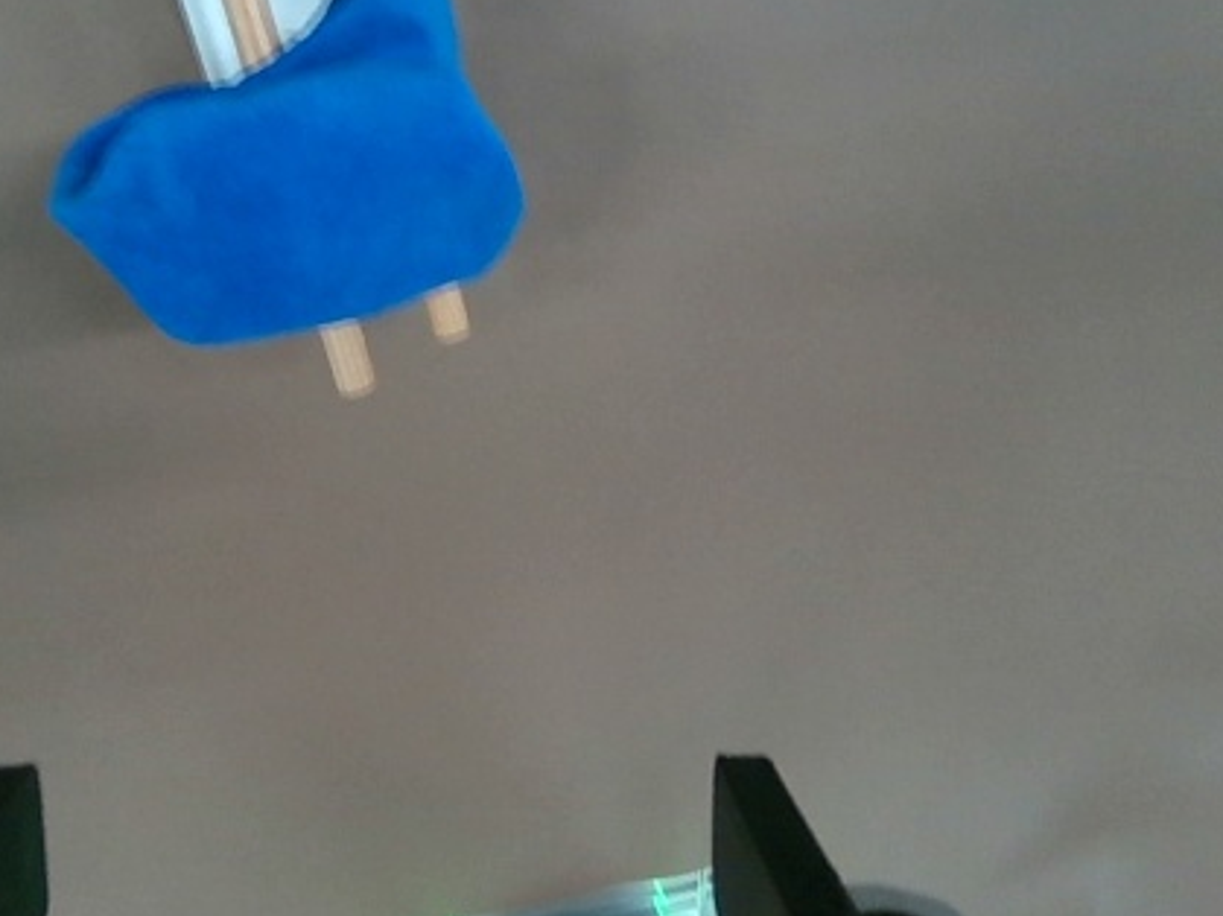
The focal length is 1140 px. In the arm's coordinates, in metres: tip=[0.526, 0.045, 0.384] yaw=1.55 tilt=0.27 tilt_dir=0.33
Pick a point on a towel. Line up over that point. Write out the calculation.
Towel: at (296, 182)
Where the gripper would land: (357, 301)
Error right in the image: about -0.017 m
Error up in the image: about 0.046 m
Image right, in the arm's axes = (cos(yaw), sin(yaw)) = (cos(1.55), sin(1.55)) = (0.021, 1.000)
Image up, in the arm's axes = (-sin(yaw), cos(yaw)) = (-1.000, 0.021)
Move = error right * image right + error up * image up = -0.017 * (0.021, 1.000) + 0.046 * (-1.000, 0.021) = (-0.046, -0.016) m
Goal = tip + move = (0.526, 0.045) + (-0.046, -0.016) = (0.480, 0.029) m
Length of the move = sqrt((-0.046)^2 + (-0.016)^2) = 0.049 m
Already lined up (within 0.02 m)? 0.049 >= 0.02, so no
